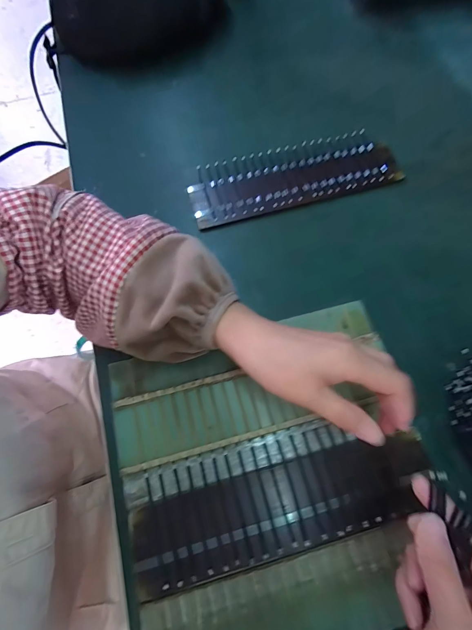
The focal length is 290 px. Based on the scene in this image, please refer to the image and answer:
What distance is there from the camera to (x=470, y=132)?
0.387 m

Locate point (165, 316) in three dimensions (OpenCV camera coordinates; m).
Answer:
(-0.052, 0.001, 0.212)

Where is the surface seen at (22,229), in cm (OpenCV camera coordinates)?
(-16.2, -6.5, 22.0)

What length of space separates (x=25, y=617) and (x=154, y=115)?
0.644 m

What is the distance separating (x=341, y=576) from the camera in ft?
0.772

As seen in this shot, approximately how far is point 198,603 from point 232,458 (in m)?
0.109

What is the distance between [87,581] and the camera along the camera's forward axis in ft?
1.056

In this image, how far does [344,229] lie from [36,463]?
37.1 centimetres

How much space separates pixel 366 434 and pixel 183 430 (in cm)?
15.5

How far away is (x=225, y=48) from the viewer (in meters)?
0.450

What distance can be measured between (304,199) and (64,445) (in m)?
0.375

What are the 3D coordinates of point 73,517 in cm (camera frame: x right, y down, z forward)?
(-15.8, 19.7, 28.3)

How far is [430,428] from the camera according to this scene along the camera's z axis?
0.893 feet

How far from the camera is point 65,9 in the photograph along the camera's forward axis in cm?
41.7

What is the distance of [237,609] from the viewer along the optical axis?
229 mm

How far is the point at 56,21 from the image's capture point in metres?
0.427

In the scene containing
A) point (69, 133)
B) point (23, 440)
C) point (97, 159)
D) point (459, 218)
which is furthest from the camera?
point (97, 159)

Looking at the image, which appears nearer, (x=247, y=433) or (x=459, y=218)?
(x=247, y=433)

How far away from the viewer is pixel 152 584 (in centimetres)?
23.3

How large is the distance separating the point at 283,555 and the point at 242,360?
0.171 metres

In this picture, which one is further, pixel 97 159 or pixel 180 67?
pixel 97 159

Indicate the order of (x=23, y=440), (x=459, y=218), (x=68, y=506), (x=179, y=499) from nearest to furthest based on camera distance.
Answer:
(x=23, y=440)
(x=179, y=499)
(x=68, y=506)
(x=459, y=218)
